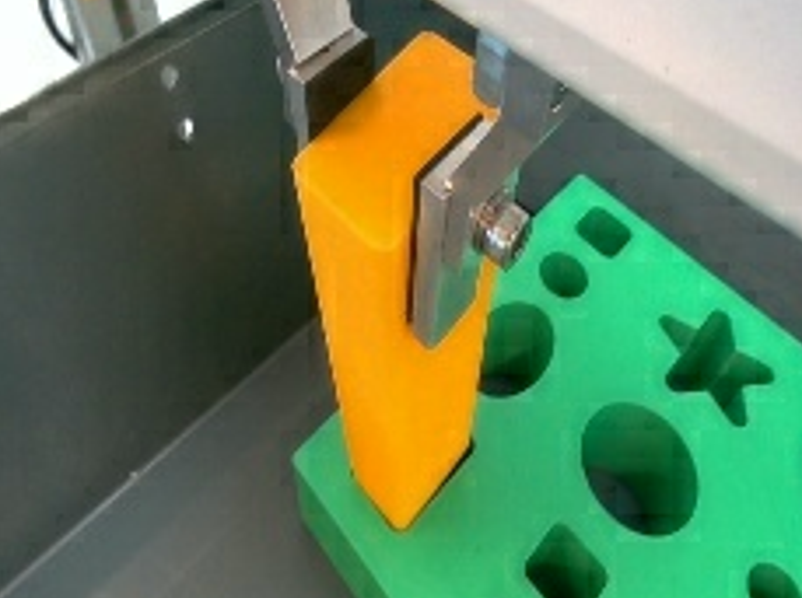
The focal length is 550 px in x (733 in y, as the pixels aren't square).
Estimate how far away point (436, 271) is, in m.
0.120
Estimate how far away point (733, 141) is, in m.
0.066
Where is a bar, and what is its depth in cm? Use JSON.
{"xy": [393, 281], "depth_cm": 12.3}
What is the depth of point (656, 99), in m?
0.070
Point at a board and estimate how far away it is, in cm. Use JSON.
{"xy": [614, 526], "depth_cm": 24.0}
